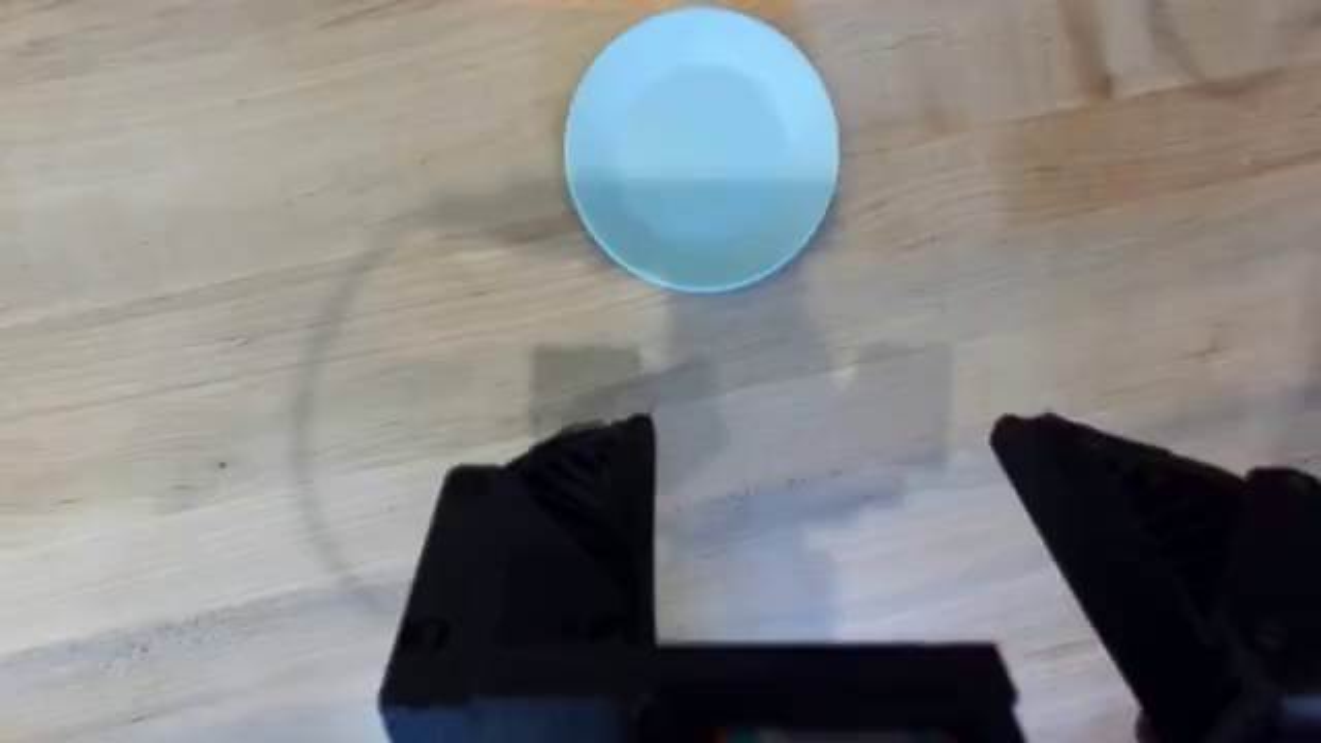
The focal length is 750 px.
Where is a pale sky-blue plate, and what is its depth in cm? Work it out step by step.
Pixel: (702, 149)
Edges: (562, 150), (839, 150)
Apparent size = 839 - 562 = 277 px
Physical size ≈ 11.5 cm
Depth = focal length × physical size / apparent size = 750 × 11.5 / 277 = 31.1 cm
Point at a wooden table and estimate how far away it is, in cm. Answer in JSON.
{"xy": [184, 248], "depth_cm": 31.3}
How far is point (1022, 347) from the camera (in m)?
0.34
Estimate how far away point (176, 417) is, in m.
0.32
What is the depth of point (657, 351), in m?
0.33
